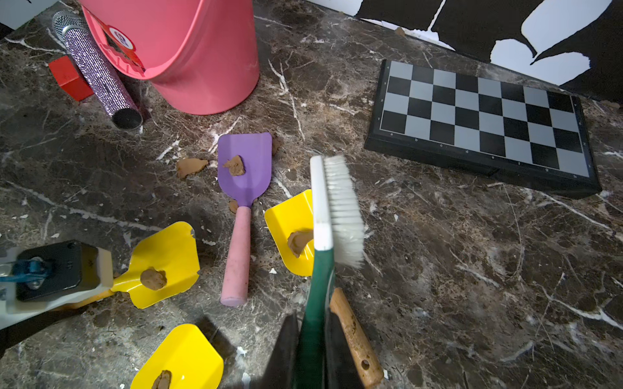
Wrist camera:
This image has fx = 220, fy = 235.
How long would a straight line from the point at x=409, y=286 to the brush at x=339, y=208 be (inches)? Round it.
7 in.
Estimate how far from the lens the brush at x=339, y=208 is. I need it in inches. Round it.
5 in.
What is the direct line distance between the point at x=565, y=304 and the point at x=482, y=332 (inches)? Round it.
4 in.
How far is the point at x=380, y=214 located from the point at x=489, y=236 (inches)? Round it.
5 in.
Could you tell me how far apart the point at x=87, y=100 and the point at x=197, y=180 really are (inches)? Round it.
10 in.
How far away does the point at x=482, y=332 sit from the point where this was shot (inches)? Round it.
9 in.
